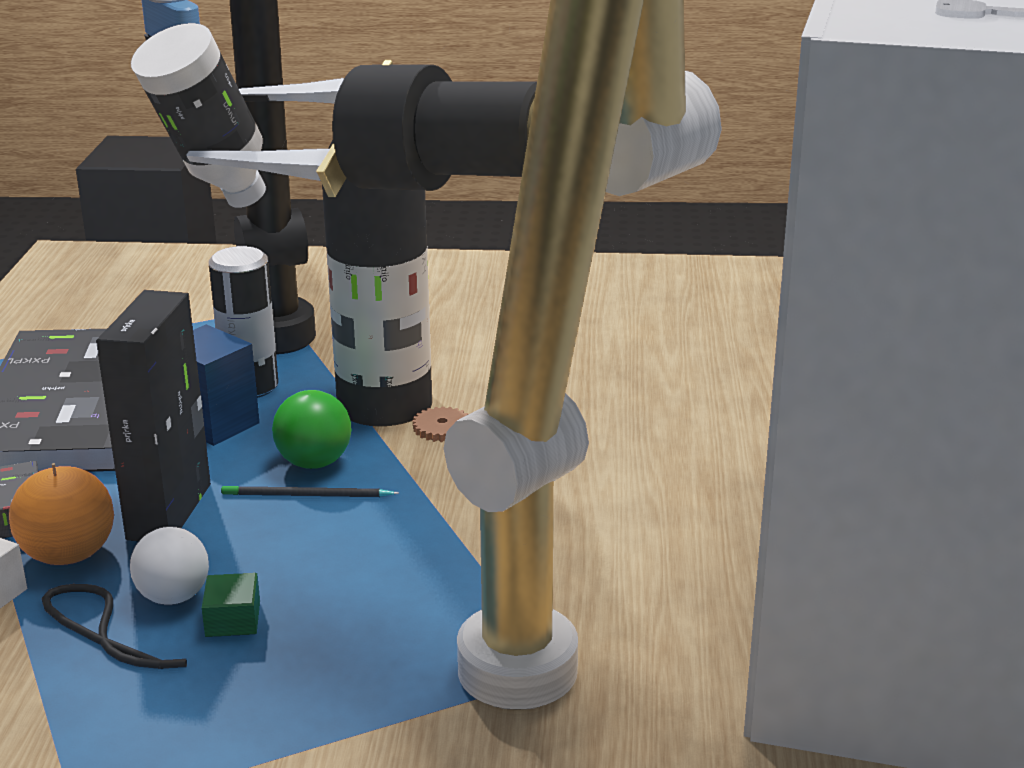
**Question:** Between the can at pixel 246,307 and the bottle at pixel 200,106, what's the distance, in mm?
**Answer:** 358

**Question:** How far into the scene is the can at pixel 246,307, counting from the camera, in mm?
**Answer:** 1370

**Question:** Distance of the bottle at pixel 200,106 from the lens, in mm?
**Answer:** 1034

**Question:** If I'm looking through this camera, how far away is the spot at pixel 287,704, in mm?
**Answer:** 1031

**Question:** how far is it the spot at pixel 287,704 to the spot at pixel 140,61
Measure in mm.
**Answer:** 446

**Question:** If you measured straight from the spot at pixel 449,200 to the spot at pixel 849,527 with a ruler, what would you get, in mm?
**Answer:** 3029

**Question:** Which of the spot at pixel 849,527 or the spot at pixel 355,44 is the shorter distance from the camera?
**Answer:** spot at pixel 849,527

